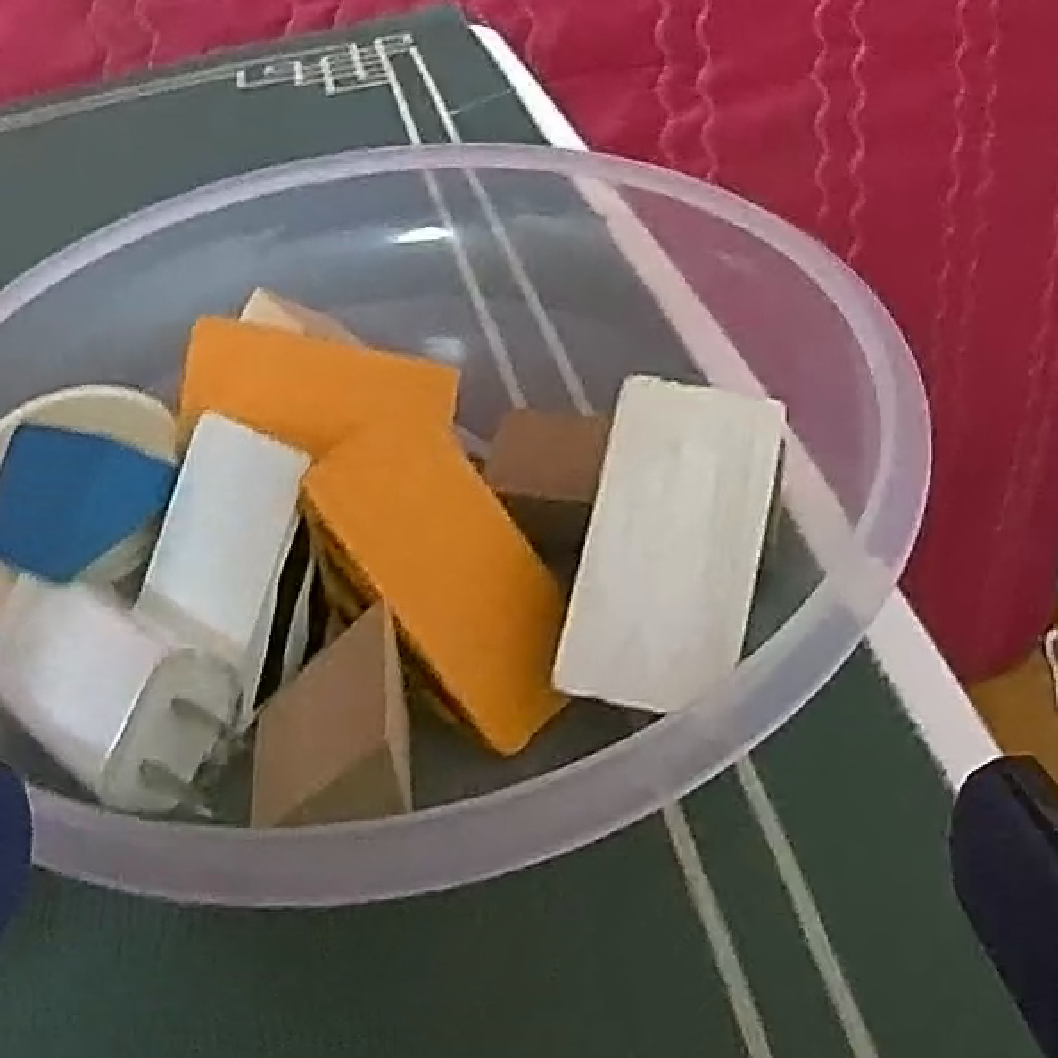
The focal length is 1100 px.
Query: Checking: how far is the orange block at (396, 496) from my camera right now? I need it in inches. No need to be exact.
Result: 7 inches
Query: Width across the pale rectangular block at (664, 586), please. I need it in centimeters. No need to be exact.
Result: 3 centimeters
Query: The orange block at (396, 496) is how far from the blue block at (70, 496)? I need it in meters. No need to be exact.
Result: 0.06 meters
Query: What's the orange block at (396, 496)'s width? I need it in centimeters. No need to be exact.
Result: 3 centimeters
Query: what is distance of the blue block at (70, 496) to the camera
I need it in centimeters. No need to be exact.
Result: 19 centimeters
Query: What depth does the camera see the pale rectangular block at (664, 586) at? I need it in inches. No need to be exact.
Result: 7 inches
